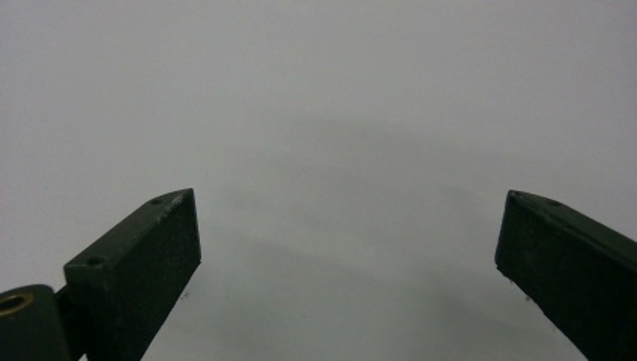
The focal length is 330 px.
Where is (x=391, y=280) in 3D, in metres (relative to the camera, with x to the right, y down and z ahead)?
(0.025, 0.035, 0.113)

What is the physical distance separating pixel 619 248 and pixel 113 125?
18.2 centimetres

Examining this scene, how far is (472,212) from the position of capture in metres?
0.128

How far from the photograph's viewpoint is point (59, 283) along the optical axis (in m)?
0.111

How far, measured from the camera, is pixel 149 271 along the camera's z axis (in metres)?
0.065

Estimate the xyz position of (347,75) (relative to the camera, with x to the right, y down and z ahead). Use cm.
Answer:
(1.6, -5.5, 17.4)

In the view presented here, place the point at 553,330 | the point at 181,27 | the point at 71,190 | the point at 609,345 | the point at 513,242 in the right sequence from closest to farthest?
the point at 609,345
the point at 513,242
the point at 553,330
the point at 71,190
the point at 181,27

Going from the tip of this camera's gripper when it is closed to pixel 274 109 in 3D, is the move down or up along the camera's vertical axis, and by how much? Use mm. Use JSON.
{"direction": "up", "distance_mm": 41}

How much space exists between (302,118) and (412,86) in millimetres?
61

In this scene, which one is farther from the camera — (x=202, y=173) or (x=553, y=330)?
(x=202, y=173)

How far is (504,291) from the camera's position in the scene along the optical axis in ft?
0.364

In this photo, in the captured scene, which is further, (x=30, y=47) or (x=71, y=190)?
(x=30, y=47)

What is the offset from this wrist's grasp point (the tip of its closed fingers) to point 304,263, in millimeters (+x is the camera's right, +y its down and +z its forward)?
(-14, 23, 3)

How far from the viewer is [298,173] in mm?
138

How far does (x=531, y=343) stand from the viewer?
102mm

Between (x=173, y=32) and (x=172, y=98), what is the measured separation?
6.0 cm

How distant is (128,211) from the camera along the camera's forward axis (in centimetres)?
12.7

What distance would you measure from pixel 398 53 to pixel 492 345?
15.0cm

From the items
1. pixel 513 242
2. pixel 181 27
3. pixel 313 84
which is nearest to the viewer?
pixel 513 242

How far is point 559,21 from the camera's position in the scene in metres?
0.207

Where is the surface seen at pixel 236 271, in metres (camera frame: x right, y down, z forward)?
(-0.028, 0.032, 0.114)

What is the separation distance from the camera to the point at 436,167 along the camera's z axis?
140mm

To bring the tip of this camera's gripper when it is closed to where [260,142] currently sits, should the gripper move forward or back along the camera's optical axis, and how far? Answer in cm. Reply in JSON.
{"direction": "forward", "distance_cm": 3.5}

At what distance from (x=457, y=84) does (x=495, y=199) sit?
7.0cm

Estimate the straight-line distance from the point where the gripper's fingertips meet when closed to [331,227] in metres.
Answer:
0.017

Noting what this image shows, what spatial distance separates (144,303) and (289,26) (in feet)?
0.592

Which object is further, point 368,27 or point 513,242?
point 368,27
